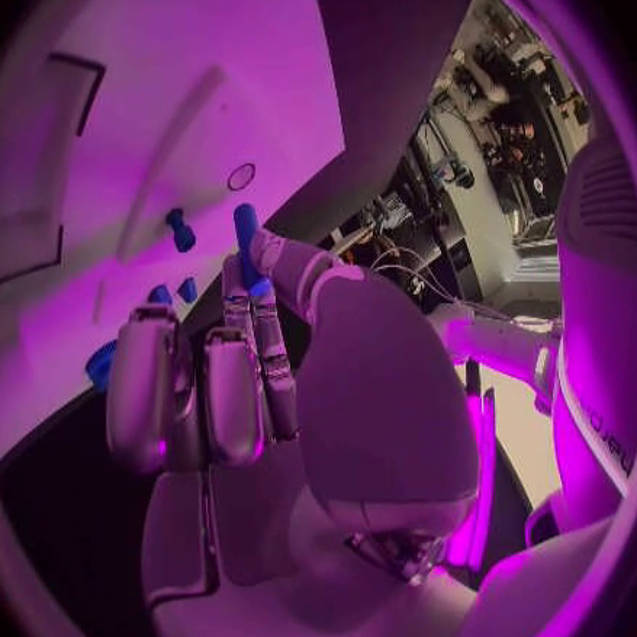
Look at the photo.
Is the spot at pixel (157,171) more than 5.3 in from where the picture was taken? no
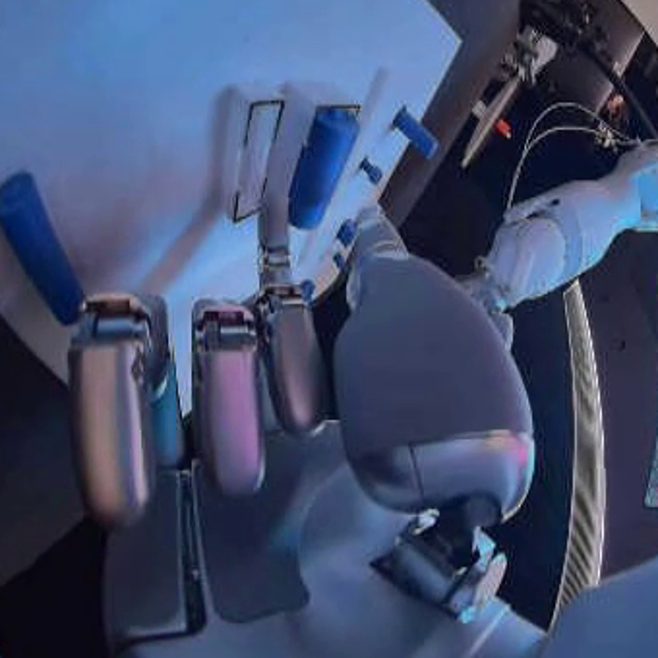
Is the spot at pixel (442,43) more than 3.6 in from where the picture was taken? yes
